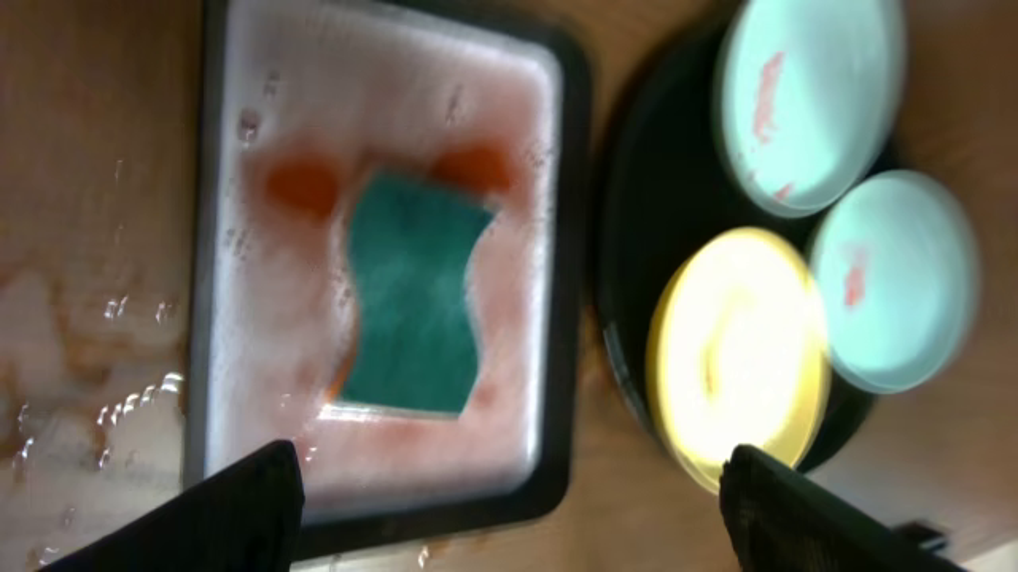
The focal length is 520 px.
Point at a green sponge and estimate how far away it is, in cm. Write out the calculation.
Position in the image: (419, 224)
Endpoints: (404, 409), (423, 183)
Size in the image = √((423 − 404)² + (409 − 183)²) = 227 px
Real size ≈ 12.3 cm
Distance from the camera = focal length × real size / size in the image = 520 × 12.3 / 227 = 28.2 cm
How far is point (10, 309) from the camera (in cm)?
20.8
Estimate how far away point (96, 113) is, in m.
0.217
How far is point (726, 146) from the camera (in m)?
0.369
